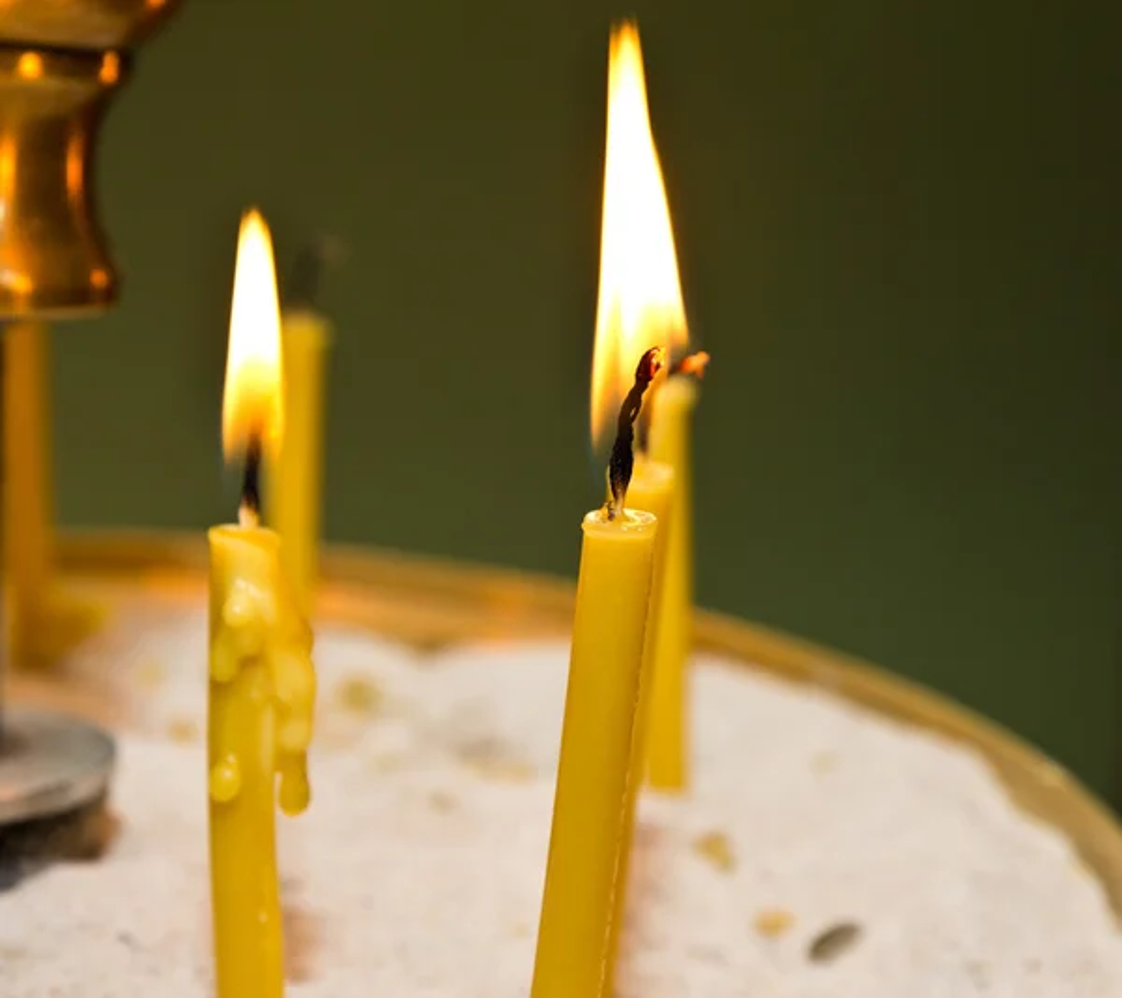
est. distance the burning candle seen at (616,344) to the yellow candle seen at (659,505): 0.017 m.
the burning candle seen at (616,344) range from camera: 0.233 m.
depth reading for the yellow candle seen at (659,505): 0.235 m.
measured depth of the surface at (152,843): 0.289 m.
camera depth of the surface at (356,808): 0.309 m.
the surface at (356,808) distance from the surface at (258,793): 0.084 m.
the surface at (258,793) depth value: 0.226 m.
